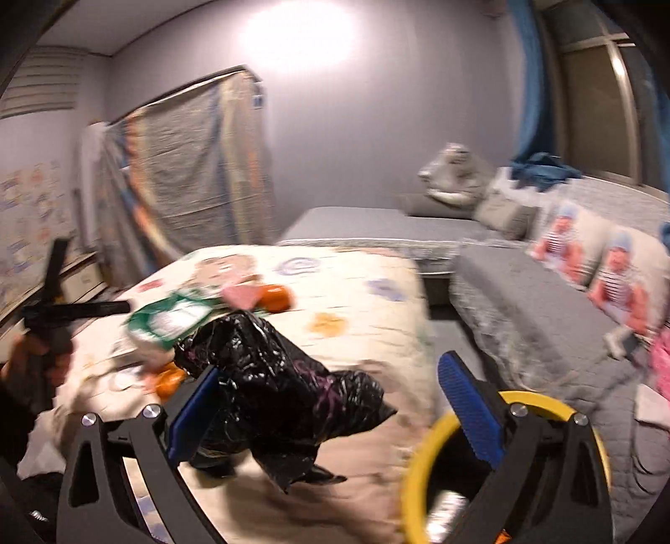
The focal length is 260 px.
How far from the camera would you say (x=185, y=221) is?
165.1 cm

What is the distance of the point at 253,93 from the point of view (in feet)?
4.578

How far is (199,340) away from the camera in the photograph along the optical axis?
11.2 cm

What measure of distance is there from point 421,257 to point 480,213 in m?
0.861

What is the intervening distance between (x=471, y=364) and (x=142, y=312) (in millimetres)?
1183

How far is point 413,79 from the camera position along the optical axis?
1.569 m

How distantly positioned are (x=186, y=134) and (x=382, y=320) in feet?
6.167

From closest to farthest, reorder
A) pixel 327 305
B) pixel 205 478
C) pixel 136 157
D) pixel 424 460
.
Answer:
1. pixel 205 478
2. pixel 424 460
3. pixel 327 305
4. pixel 136 157

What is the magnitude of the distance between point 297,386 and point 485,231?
166.7 centimetres

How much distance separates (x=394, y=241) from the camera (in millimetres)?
1230

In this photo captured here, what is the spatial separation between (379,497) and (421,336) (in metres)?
0.292

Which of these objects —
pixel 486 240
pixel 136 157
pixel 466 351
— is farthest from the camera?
pixel 136 157

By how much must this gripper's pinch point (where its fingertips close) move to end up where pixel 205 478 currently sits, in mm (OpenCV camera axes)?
(-119, 140, 32)

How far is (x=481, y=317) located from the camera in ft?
2.981

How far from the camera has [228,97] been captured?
1.277 meters

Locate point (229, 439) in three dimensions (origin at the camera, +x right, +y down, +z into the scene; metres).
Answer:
(-0.051, 0.074, 0.101)

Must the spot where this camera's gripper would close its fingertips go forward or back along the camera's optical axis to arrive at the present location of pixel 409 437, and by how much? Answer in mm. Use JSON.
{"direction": "forward", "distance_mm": 113}

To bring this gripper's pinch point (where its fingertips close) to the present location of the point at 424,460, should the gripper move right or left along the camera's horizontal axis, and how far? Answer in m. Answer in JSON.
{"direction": "right", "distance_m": 0.091}

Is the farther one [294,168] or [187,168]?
[294,168]

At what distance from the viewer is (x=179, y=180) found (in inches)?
60.01

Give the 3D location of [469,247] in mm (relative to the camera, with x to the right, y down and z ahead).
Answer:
(662, -187, 1147)

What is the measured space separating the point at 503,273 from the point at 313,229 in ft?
3.361

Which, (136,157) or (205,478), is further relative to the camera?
(136,157)

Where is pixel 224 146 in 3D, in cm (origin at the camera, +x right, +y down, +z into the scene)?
(-75.0, -93.4, 143.6)

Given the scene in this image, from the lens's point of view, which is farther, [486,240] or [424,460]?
[486,240]

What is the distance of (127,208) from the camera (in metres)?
1.586

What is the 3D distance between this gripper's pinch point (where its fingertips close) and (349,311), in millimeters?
291
